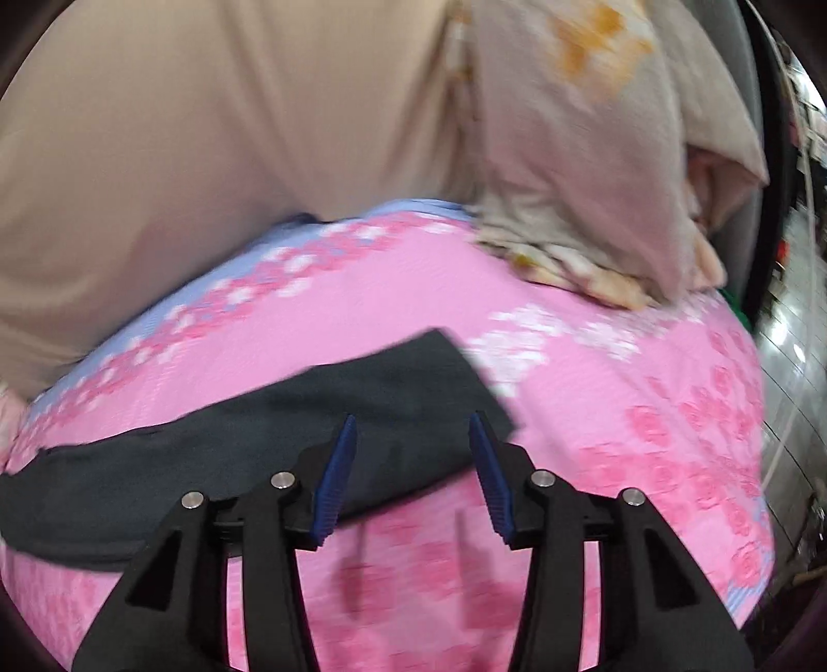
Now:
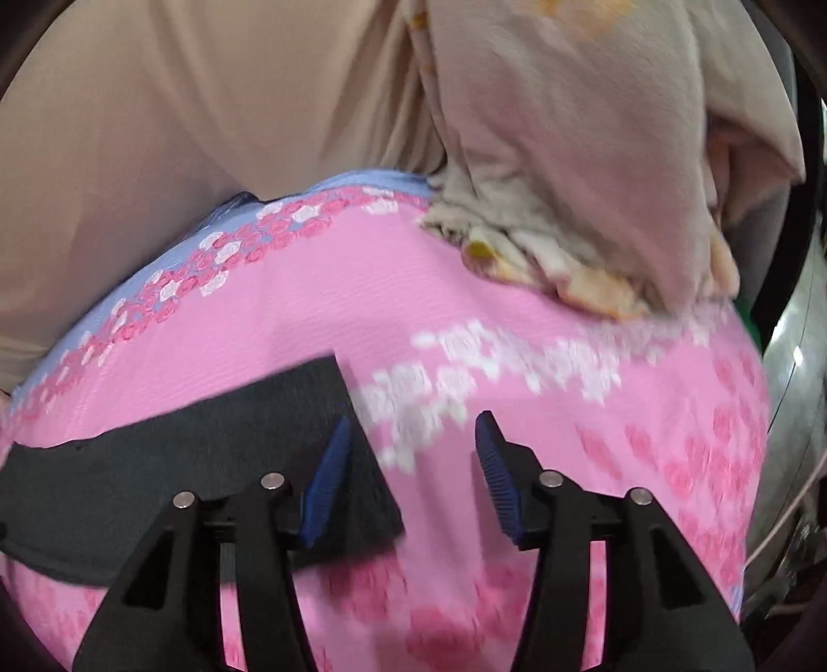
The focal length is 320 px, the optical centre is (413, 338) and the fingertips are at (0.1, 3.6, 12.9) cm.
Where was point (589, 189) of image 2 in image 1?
[602, 211]
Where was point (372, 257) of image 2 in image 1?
[440, 265]
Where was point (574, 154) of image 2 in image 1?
[591, 185]
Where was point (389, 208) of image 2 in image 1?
[444, 229]
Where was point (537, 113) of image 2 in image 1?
[563, 155]
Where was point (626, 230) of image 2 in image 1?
[630, 240]
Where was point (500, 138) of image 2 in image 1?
[535, 174]
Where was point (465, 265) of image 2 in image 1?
[511, 272]
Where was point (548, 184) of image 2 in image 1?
[572, 209]
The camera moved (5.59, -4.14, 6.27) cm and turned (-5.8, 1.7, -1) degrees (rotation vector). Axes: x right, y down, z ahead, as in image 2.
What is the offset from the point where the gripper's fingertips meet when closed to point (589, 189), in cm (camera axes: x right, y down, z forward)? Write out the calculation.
Match in image 1: (602, 211)
Lens distortion: too large to triangulate
Estimated depth ≈ 18.6 cm
Right of the camera ≈ 12.7 cm
Down from the camera ≈ -10.6 cm
Offset = (right, down, depth) - fingertips = (12.7, -10.6, 18.6) - (0.1, 3.6, 12.9) = (12.6, -14.2, 5.7) cm
Between the fingers? no
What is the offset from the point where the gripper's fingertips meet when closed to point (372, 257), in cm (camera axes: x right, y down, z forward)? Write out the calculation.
Match in image 1: (440, 265)
Lens distortion: small
Without the rotation = (440, 265) rotated by (5.8, -1.7, 1) degrees = (433, 231)
Parallax in x = 433 - 372 = 61 px
Pixels from centre = 433 - 413 = 20 px
Depth = (focal length * move right - pixels from centre * move ahead) / parallax = (320 * 5.59 - 20 * 6.27) / 61 = (1788.8 - 125.4) / 61 = 1663.4 / 61 = 27.3 cm
Right of the camera ≈ -3.5 cm
Down from the camera ≈ -7.1 cm
Offset = (right, down, depth) - fingertips = (-3.5, -7.1, 27.3) - (0.1, 3.6, 12.9) = (-3.6, -10.7, 14.4) cm
Between the fingers? no
